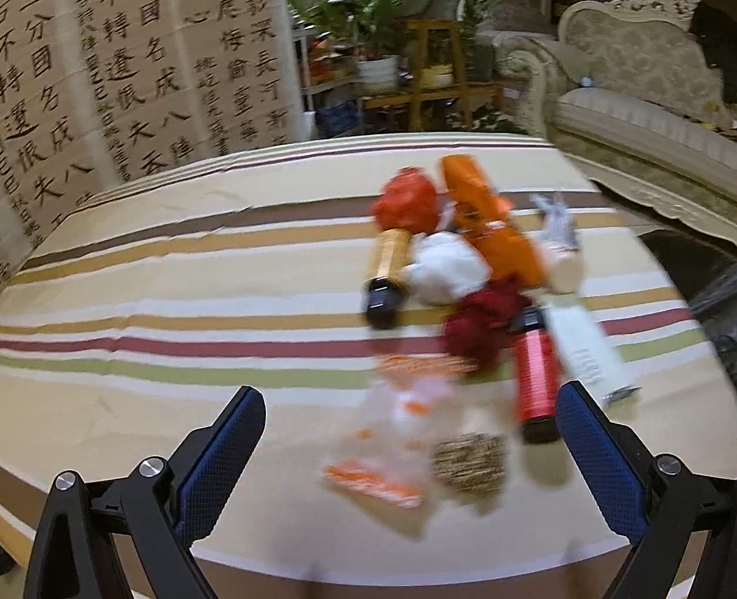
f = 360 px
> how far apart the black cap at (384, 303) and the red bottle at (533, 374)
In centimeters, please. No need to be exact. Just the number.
9
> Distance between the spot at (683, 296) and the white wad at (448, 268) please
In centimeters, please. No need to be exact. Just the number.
42
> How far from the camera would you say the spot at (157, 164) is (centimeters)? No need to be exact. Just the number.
82
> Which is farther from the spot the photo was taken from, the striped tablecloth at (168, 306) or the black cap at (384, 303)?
striped tablecloth
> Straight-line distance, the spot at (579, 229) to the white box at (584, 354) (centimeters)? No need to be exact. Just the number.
14
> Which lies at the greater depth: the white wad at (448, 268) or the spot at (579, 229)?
spot at (579, 229)
